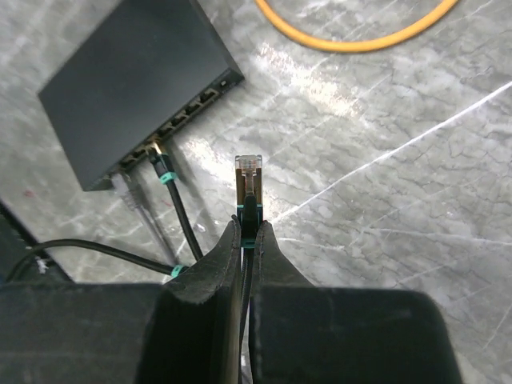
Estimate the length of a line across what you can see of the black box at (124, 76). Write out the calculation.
Physical span ~ 10.1 cm
Edges: (90, 35), (172, 134)
Span in pixels = sqrt((172 - 90)**2 + (134 - 35)**2) = 129 px
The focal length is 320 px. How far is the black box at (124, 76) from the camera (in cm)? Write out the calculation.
Distance from the camera = focal length * physical span / span in pixels = 320 * 10.1 / 129 = 25.1 cm
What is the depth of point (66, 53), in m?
0.289
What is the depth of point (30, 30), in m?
0.305
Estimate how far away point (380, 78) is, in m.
0.196
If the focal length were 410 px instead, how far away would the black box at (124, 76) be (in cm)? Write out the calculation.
Distance from the camera = focal length * physical span / span in pixels = 410 * 10.1 / 129 = 32.1 cm
